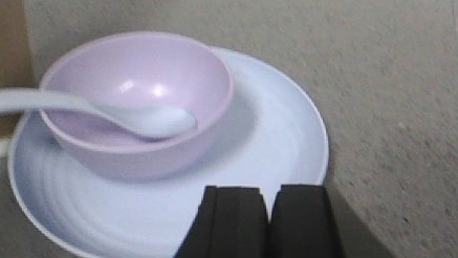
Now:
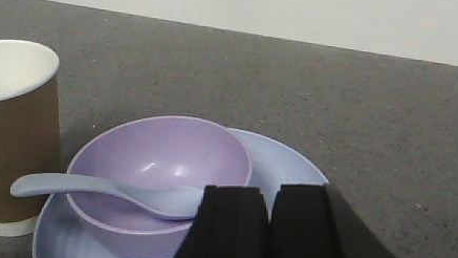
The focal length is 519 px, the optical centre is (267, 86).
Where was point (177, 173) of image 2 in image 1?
[157, 93]
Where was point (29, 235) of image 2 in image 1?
[5, 155]
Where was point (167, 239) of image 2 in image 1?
[150, 159]
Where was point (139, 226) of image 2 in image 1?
[120, 145]
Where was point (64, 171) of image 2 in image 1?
[37, 88]
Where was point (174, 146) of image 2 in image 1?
[154, 65]
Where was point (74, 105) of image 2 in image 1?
[47, 23]
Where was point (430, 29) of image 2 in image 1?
out of view
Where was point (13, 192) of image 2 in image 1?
out of view
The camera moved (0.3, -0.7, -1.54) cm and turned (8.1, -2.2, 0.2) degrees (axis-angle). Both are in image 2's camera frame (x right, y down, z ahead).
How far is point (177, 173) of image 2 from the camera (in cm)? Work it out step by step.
Match in image 1: (157, 93)
Lens distortion: small
Without the rotation = (157, 93) rotated by (-8.1, 2.2, -0.2) degrees = (177, 167)
Disparity in y = 167 − 173 = -6 px, too small to triangulate
Estimated depth ≈ 43.3 cm
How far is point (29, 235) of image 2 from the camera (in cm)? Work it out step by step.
Match in image 1: (5, 155)
Lens distortion: small
Without the rotation = (5, 155) rotated by (-8.1, 2.2, -0.2) degrees = (23, 230)
Disparity in x = 23 − 29 = -6 px, too small to triangulate
Estimated depth ≈ 39.6 cm
